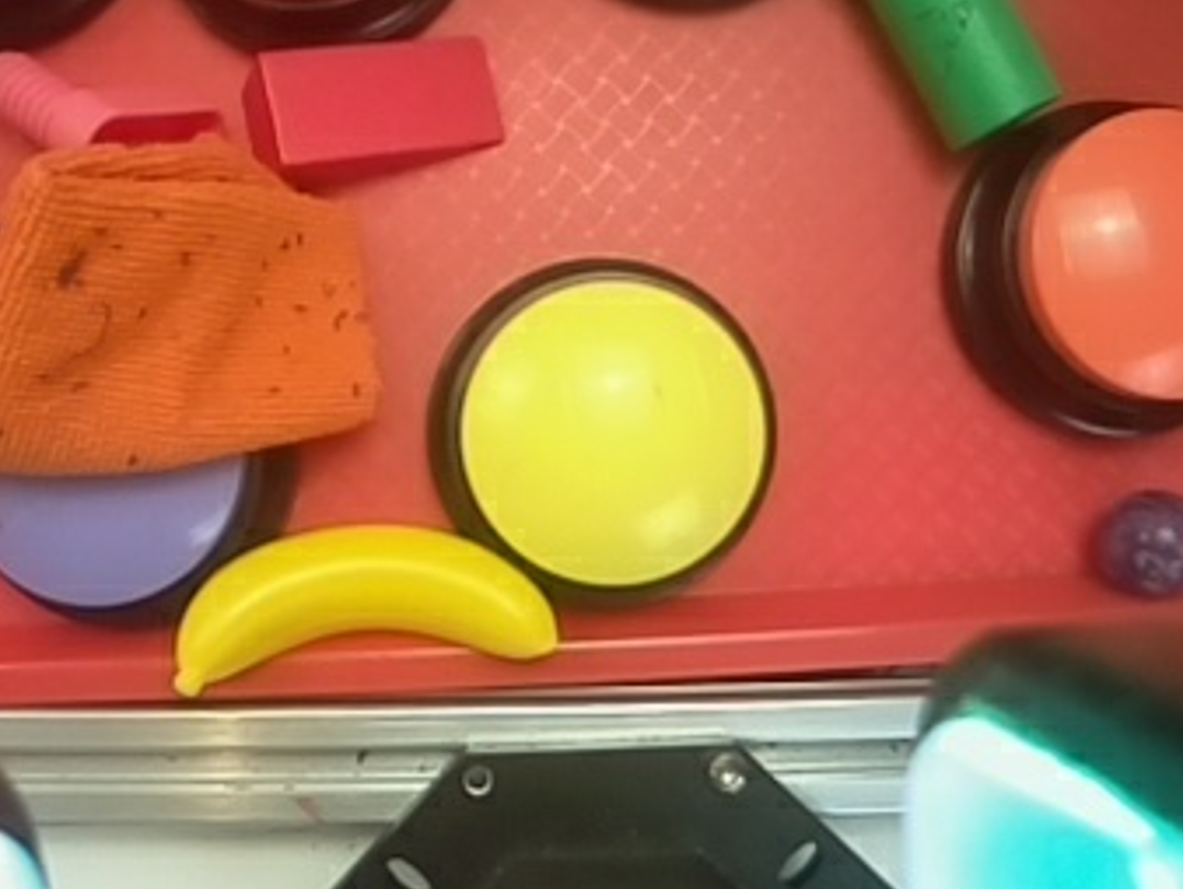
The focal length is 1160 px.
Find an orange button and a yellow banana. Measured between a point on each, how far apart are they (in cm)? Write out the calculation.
Orange button: at (1160, 246), depth ≈ 26.8 cm
Yellow banana: at (362, 600), depth ≈ 27.8 cm
Difference across the image ≈ 20.8 cm
Depth difference = 27.8 − 26.8 = 1.0 cm
Straight-line distance = √(difference across the image² + depth difference²) = √(20.8² + 1.0²) = 20.8 cm
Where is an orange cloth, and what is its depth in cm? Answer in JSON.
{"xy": [155, 313], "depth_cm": 23.7}
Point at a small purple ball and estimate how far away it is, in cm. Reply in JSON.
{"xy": [1146, 551], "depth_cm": 28.7}
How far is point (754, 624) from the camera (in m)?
0.291
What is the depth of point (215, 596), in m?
0.277
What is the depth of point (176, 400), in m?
0.249
